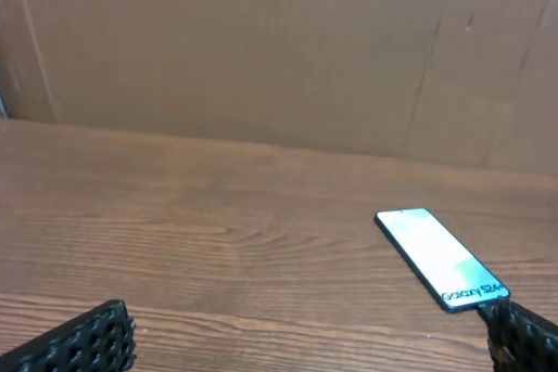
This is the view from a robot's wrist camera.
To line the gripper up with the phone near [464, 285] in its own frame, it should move 16 centimetres to the right and 16 centimetres down.
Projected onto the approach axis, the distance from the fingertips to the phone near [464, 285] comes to 20 centimetres.
